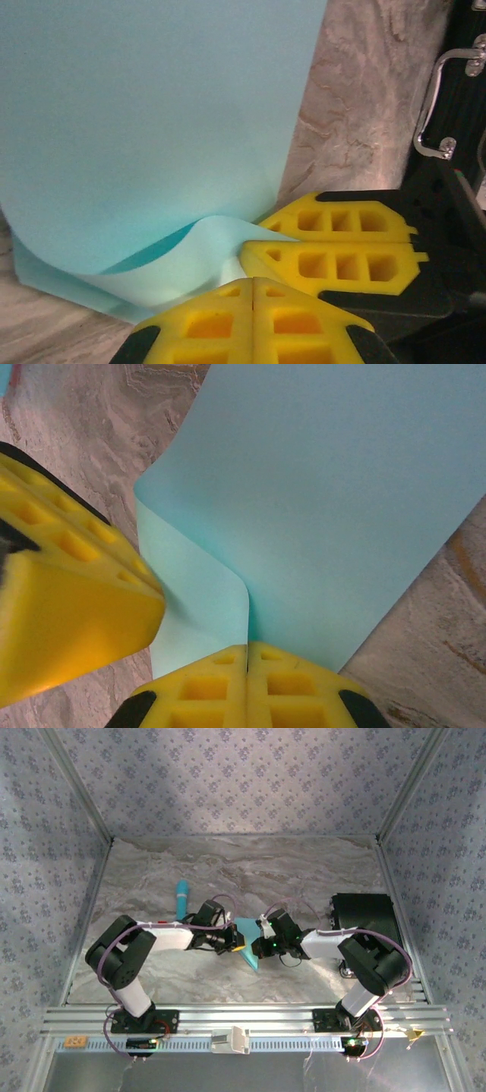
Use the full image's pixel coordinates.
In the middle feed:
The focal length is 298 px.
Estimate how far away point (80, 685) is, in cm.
15.0
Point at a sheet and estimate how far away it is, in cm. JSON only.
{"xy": [341, 500], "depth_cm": 8.3}
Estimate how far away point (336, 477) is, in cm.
8.4
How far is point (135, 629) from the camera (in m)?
0.076
